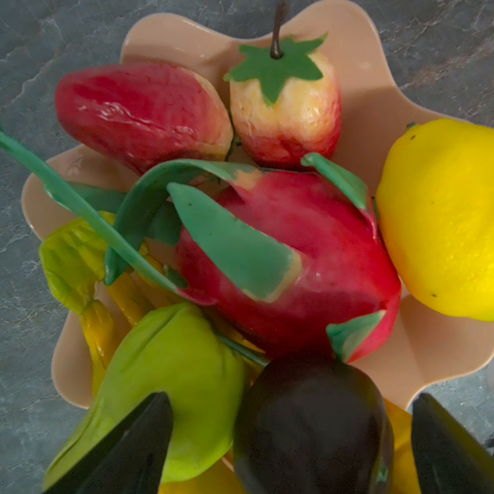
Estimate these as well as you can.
An instruction says 'move ___ from the lemon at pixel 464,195 to reach the red fruit at pixel 147,113' in the camera's view. Which word would make it wrong, right or left?
right
Scanning the image from left to right, is the red fruit at pixel 147,113 passed before the lemon?
yes
Would the horizontal pixel coordinate of the centre be larger than that of the peach-coloured wavy plate at pixel 438,346?
no
